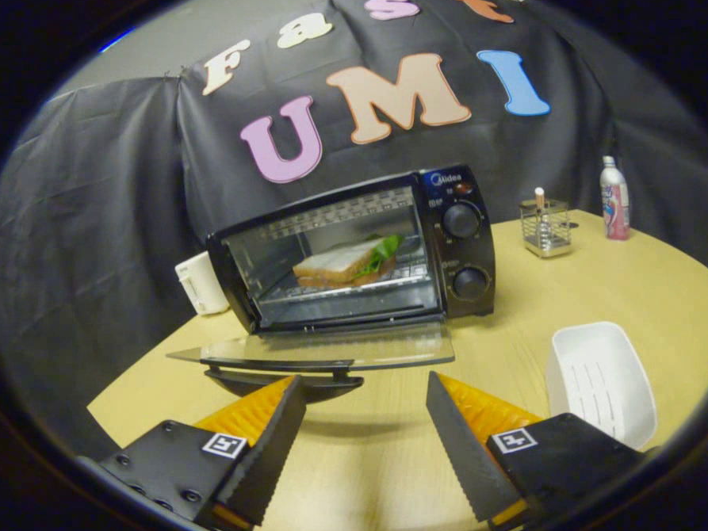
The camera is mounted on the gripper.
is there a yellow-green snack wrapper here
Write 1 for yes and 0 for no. 0
